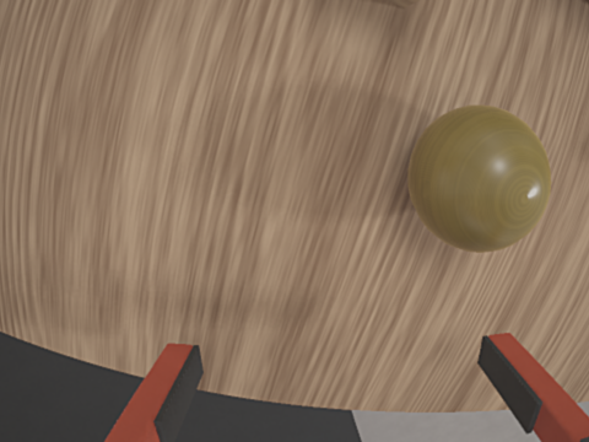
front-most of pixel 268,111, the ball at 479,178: the ball at 479,178
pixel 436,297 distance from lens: 137 mm
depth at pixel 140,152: 108 mm
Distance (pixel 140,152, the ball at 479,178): 95 mm
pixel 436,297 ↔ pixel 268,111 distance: 93 mm
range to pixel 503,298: 142 mm
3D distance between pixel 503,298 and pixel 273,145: 115 mm
